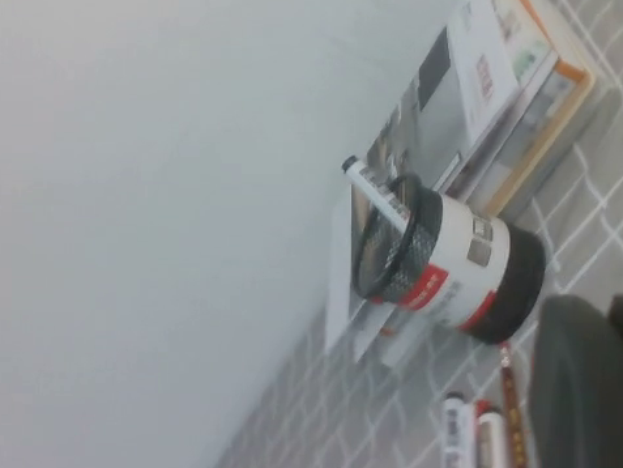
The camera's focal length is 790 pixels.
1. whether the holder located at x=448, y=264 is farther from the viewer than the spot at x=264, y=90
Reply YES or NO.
NO.
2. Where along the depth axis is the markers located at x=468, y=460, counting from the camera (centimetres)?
49.4
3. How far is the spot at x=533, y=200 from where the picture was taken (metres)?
0.572
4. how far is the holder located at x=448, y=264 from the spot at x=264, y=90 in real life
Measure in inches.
14.8
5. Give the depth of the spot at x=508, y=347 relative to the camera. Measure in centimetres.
52.4
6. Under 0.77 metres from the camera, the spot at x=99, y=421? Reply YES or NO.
NO.
